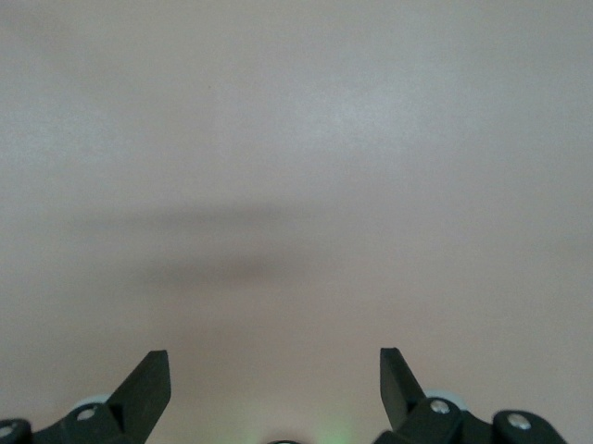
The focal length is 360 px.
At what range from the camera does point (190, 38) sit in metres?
0.570

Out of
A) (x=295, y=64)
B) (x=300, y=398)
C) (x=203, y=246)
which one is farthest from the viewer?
(x=300, y=398)

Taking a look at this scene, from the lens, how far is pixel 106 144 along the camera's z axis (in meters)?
0.606

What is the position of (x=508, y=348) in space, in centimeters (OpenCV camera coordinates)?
(39.1, 23.4, 66.4)

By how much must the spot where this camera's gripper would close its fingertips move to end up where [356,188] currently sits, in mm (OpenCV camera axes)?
(109, -120, 449)

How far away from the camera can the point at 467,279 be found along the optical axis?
2.096 ft

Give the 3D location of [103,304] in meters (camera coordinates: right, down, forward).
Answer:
(-0.361, 0.151, 0.658)

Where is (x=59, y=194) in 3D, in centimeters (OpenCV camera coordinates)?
(-41.9, -5.0, 62.2)

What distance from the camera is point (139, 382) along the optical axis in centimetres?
12.6

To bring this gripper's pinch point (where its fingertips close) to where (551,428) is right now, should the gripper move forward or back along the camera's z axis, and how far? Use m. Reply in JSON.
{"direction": "back", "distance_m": 0.070}

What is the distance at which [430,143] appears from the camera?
595 millimetres

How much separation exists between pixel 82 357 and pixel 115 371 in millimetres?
66

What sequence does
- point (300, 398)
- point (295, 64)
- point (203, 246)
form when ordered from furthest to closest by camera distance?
1. point (300, 398)
2. point (203, 246)
3. point (295, 64)

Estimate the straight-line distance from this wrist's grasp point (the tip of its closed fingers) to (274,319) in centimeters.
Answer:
51.1

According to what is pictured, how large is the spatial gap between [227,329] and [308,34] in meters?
0.528

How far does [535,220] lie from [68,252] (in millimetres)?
827

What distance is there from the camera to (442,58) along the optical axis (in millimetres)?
567

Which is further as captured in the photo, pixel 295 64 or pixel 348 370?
pixel 348 370

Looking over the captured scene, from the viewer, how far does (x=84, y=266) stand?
2.114 feet

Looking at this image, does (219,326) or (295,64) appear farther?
(219,326)

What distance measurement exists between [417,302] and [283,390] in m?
0.306

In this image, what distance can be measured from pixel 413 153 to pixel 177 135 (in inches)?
15.64

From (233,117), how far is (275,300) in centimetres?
32.8

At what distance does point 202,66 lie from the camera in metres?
0.578

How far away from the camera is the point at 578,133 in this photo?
1.923ft

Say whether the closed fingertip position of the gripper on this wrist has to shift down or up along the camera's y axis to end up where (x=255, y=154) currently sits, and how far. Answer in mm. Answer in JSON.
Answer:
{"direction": "up", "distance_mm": 176}
